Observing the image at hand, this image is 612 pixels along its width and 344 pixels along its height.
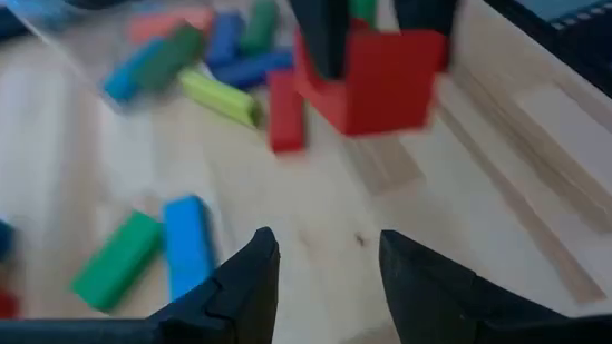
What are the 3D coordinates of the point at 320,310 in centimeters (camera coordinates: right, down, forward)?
(0.8, 7.6, 19.4)

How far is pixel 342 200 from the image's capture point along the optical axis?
233mm

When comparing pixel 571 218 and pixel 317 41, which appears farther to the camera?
pixel 571 218

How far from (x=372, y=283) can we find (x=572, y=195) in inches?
5.06

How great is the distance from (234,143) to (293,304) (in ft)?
0.44

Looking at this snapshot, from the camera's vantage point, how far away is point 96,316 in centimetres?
21.0

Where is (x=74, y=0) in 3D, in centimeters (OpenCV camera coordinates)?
(-27.4, -20.3, 42.2)

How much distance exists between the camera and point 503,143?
0.792 ft

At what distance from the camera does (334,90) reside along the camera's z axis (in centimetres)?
10.9

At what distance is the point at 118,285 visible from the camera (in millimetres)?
207

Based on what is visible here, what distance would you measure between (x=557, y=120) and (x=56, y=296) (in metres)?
0.35

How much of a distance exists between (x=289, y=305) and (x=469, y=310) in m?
0.15

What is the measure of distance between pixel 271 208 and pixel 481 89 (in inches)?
7.02

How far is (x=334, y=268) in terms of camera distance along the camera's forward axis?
207mm

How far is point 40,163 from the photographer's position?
0.30 metres

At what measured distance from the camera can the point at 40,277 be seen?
23.0cm

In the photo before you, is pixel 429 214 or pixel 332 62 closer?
pixel 332 62

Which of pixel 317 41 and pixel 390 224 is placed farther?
pixel 390 224

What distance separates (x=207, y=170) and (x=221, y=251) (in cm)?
6.7

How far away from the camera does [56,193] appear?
0.27 meters

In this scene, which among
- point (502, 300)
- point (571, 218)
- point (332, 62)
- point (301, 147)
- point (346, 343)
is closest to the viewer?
point (502, 300)

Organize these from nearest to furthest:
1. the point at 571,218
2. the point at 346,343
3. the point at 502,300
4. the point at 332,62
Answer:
1. the point at 502,300
2. the point at 332,62
3. the point at 346,343
4. the point at 571,218

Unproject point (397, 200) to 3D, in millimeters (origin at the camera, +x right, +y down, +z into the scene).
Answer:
(57, 18, 228)
